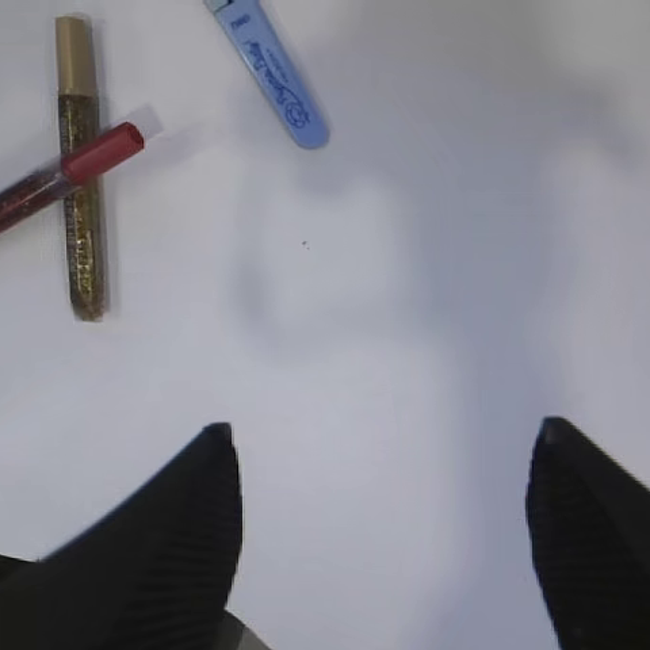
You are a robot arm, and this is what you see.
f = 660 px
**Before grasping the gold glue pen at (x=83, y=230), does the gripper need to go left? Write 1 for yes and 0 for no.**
1

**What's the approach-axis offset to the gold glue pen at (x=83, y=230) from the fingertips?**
18.2 cm

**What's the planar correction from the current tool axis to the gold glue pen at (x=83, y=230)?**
left 12.7 cm and down 2.1 cm

